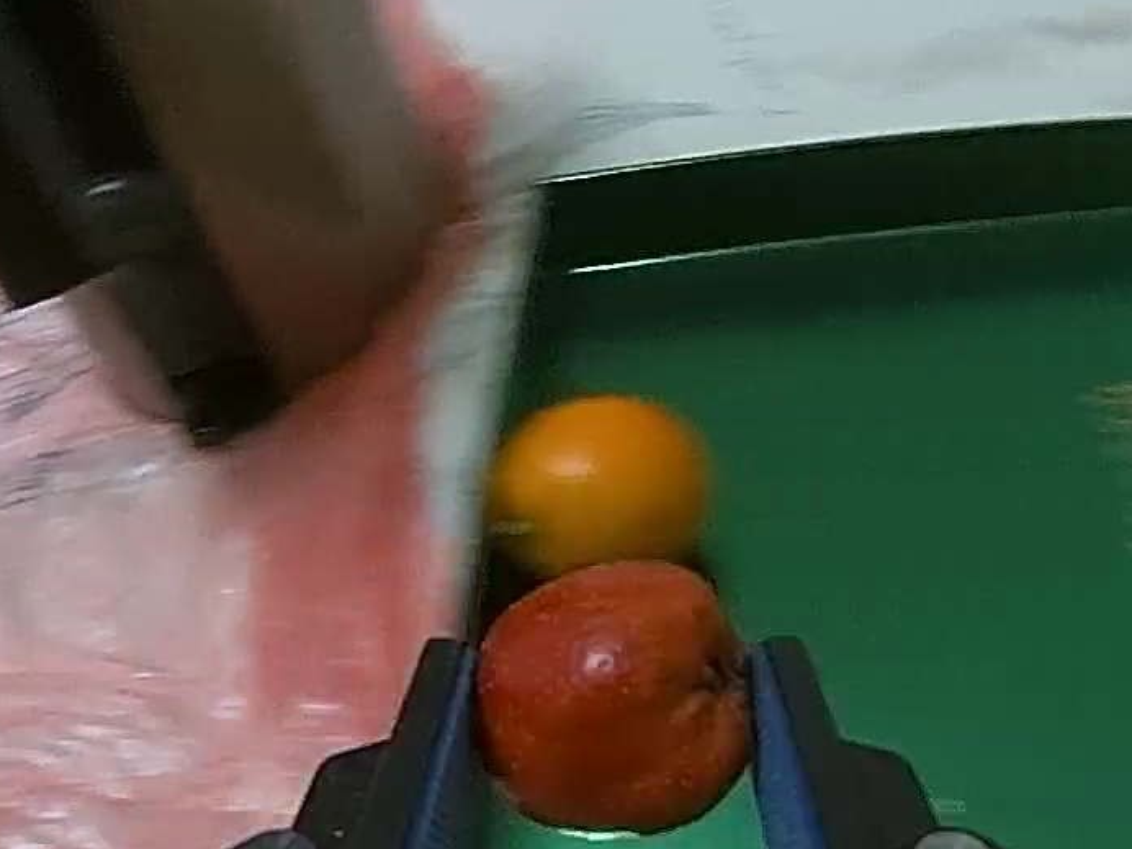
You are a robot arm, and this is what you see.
The width of the red apple at <617, 676> is 3.0 cm.
Of the green tray at <1008, 388> and the red apple at <617, 676>, the more remote from the camera is the green tray.
